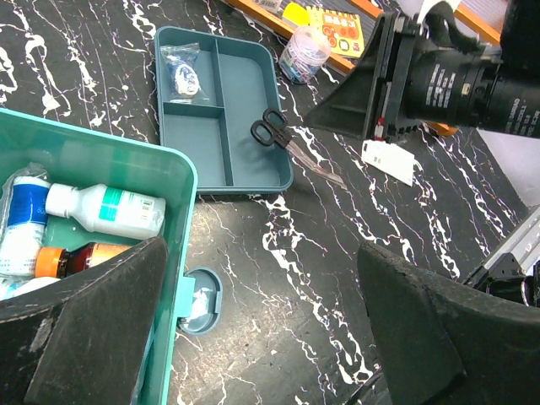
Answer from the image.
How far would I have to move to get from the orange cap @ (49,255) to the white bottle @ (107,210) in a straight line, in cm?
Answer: About 5.8 centimeters, straight-line.
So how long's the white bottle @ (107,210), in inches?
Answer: It's about 3.9 inches long.
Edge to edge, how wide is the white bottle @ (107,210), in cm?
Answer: 4.1 centimeters or so.
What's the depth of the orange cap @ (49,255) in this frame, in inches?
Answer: Looks like 10.7 inches.
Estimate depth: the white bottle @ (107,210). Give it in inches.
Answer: It's about 11.6 inches away.
